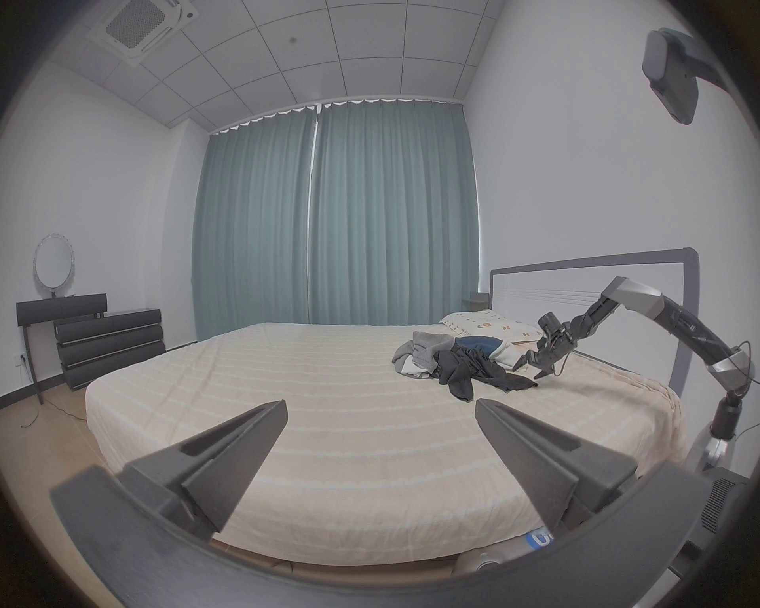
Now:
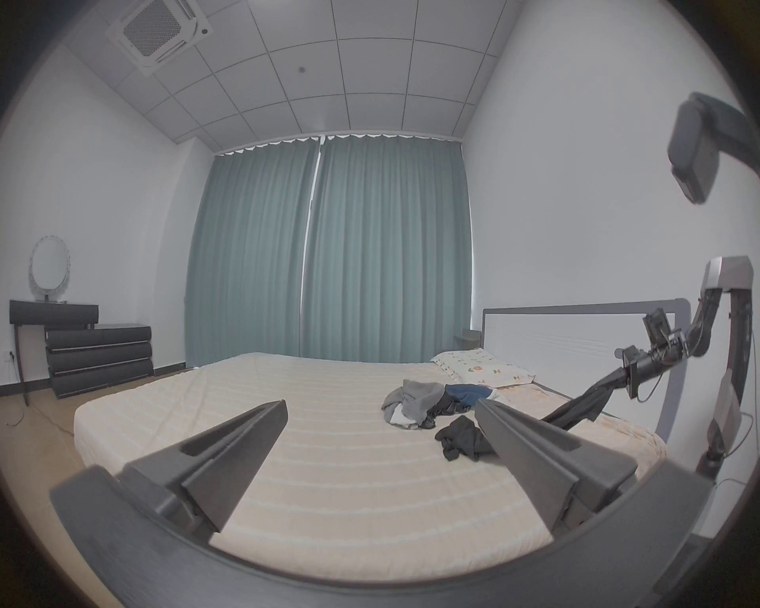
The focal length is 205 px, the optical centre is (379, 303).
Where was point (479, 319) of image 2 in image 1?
[487, 280]
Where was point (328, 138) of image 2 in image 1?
[324, 106]
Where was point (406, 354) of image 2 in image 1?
[415, 316]
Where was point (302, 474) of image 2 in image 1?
[313, 421]
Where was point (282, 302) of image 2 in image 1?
[288, 272]
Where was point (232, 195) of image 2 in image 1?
[231, 172]
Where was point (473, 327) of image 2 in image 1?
[481, 289]
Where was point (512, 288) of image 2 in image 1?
[519, 247]
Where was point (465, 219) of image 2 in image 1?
[470, 181]
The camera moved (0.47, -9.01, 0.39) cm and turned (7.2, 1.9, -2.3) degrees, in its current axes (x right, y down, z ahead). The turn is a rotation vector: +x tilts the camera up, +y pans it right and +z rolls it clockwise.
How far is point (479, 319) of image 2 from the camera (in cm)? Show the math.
Match in image 1: (487, 280)
Lens distortion: too large to triangulate
Depth ≈ 177.3 cm
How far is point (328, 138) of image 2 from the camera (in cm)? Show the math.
Match in image 1: (324, 106)
Lens distortion: too large to triangulate
Depth ≈ 205.8 cm
